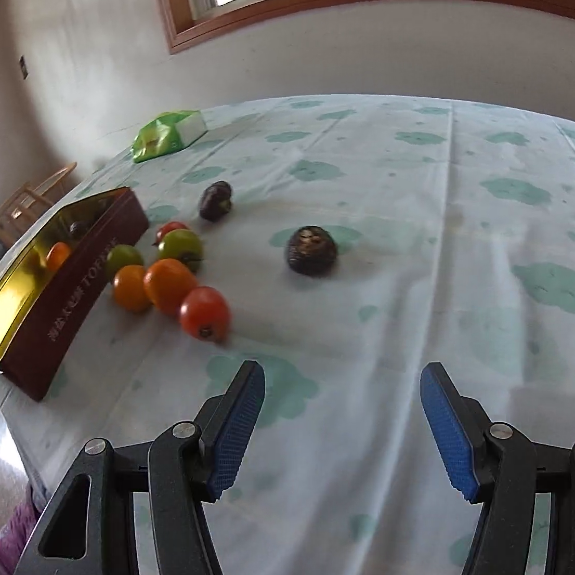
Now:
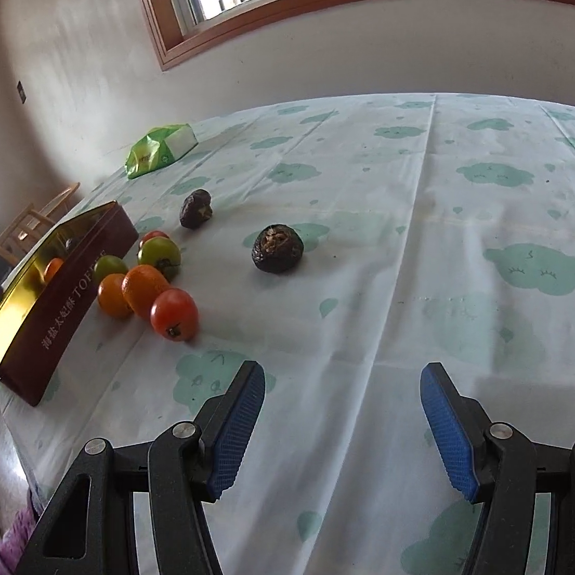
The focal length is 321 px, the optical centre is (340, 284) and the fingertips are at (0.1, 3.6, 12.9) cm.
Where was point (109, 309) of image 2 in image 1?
[125, 301]
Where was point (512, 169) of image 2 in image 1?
[532, 187]
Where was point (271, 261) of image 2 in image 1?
[307, 264]
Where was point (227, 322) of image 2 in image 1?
[262, 324]
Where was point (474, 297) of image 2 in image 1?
[505, 311]
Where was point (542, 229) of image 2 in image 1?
[561, 249]
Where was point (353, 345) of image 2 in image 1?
[395, 353]
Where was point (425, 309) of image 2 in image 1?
[461, 320]
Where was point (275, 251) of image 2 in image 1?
[312, 254]
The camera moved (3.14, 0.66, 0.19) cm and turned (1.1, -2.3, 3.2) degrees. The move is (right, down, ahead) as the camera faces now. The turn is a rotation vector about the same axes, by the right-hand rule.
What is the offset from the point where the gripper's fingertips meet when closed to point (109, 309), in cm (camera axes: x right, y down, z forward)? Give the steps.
Same point in image 1: (125, 301)
Lens distortion: too large to triangulate
Estimated depth ≈ 20.4 cm
Right of the camera ≈ -18.2 cm
Down from the camera ≈ 1.9 cm
From the fingertips = (right, down, depth) - fingertips = (-18.2, 1.9, 20.4) - (0.1, 3.6, 12.9) = (-18.3, -1.7, 7.5) cm
Would the fingertips close on that exact spot? no
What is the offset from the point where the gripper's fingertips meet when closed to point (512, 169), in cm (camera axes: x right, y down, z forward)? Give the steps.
Same point in image 1: (532, 187)
Lens distortion: too large to triangulate
Estimated depth ≈ 25.6 cm
Right of the camera ≈ 16.2 cm
Down from the camera ≈ -10.8 cm
From the fingertips = (right, down, depth) - fingertips = (16.2, -10.8, 25.6) - (0.1, 3.6, 12.9) = (16.1, -14.4, 12.7) cm
Would the fingertips close on that exact spot? no
